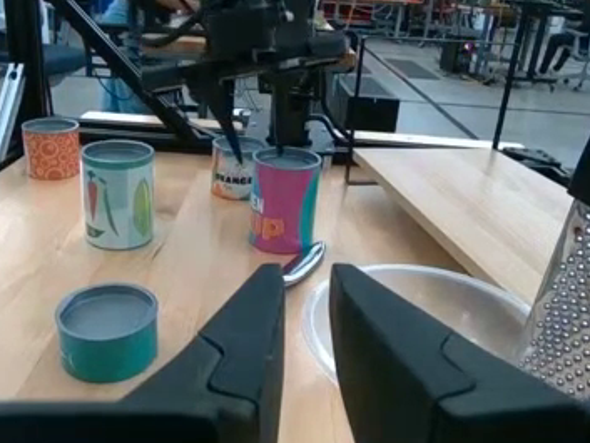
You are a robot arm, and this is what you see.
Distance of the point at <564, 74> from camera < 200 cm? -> No
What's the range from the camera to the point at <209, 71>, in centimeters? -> 45.0 cm
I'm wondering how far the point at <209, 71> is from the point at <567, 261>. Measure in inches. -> 13.0 in
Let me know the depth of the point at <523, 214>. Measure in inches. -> 20.7 in
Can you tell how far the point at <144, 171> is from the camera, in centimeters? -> 47.1 cm
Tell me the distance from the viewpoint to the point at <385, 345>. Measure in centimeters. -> 7.5 cm
